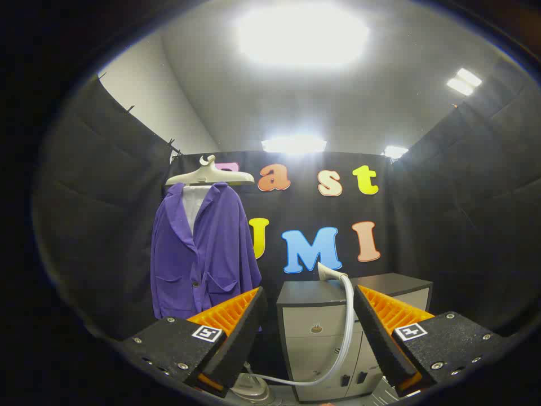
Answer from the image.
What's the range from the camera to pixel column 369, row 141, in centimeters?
292.5cm
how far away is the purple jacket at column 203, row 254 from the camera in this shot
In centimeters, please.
52.5cm
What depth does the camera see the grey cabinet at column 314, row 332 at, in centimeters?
39.8cm
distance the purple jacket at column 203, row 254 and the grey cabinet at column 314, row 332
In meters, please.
0.427m
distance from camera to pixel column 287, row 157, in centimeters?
137.9cm
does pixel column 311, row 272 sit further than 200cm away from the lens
no
